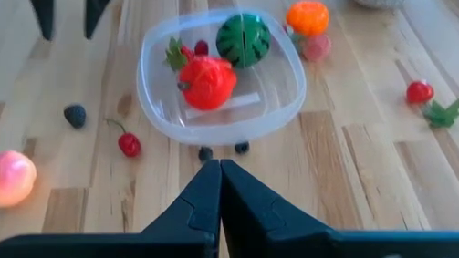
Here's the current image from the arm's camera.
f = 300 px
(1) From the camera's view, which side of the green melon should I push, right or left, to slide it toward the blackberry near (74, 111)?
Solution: right
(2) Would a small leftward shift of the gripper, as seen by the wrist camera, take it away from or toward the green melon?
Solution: away from
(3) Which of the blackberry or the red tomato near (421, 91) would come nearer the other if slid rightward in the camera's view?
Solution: the blackberry
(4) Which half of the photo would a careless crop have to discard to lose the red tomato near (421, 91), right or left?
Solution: right
